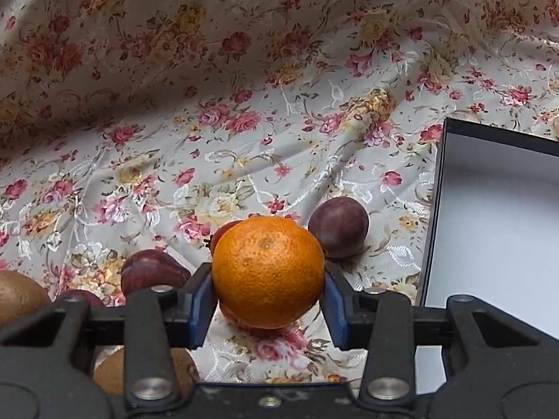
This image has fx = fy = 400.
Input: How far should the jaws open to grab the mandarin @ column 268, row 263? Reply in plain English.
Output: The width across the mandarin @ column 268, row 263 works out to 1.4 in.
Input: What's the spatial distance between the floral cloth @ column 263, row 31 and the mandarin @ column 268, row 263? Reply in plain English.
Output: The floral cloth @ column 263, row 31 and the mandarin @ column 268, row 263 are 10.6 in apart.
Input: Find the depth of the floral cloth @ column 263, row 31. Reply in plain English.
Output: In this image, the depth of the floral cloth @ column 263, row 31 is roughly 13.3 in.
